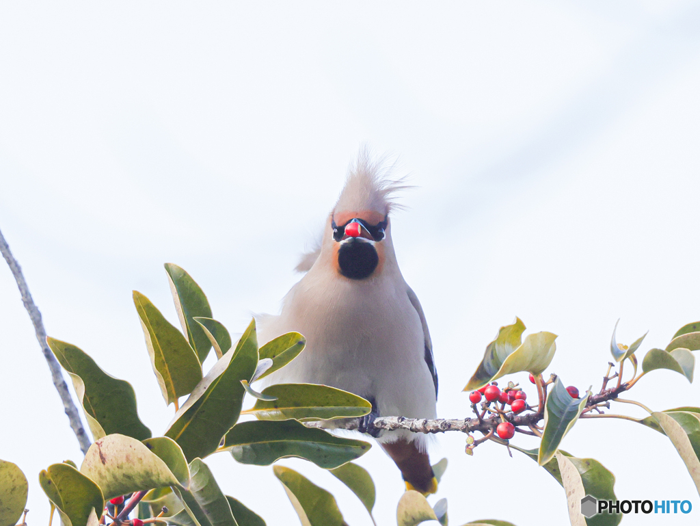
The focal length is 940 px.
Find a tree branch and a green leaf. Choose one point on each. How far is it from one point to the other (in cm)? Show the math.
Tree branch: at (458, 422), depth ≈ 34.0 cm
Green leaf: at (290, 444), depth ≈ 31.9 cm
Gap in the image plane ≈ 5.9 cm
Depth gap = 34.0 - 31.9 = 2.1 cm
Straight-line distance = sqrt(gap in the image plane^2 + depth gap^2) = sqrt(5.9^2 + 2.1^2) = 6.3 cm
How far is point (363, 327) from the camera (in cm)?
48.1
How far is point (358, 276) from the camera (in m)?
0.49
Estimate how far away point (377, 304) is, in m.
0.49
